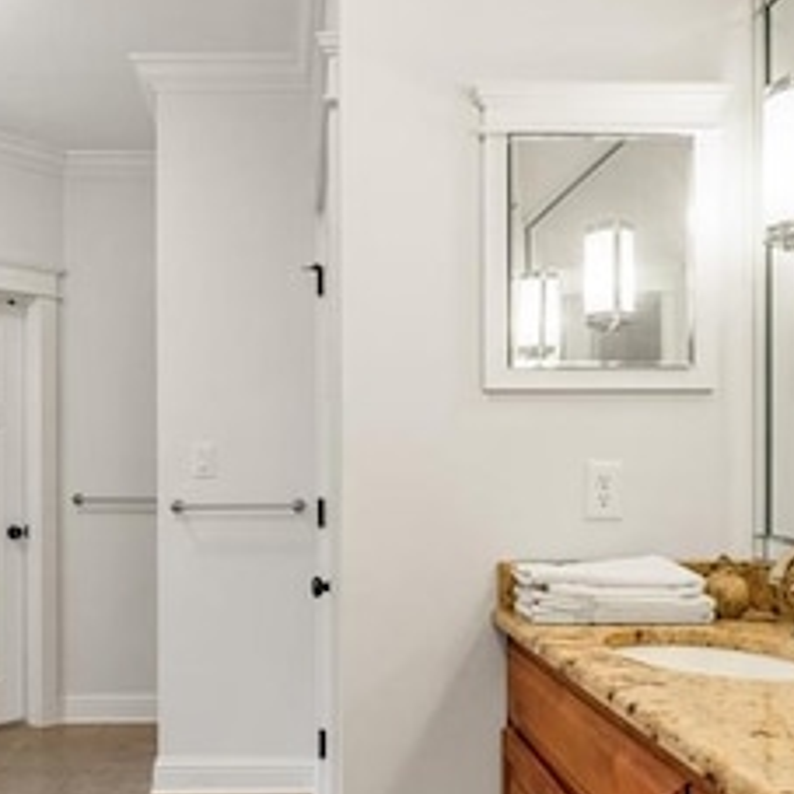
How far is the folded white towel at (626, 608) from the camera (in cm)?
168.6
